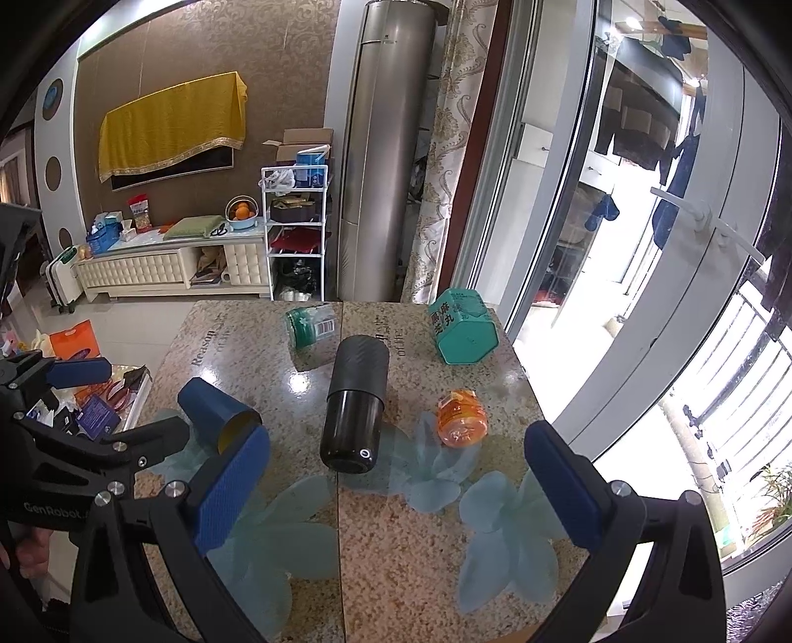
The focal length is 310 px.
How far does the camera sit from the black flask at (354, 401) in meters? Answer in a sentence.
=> The range from the camera to the black flask at (354, 401) is 0.347 metres.
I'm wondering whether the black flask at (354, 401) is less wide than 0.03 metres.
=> no
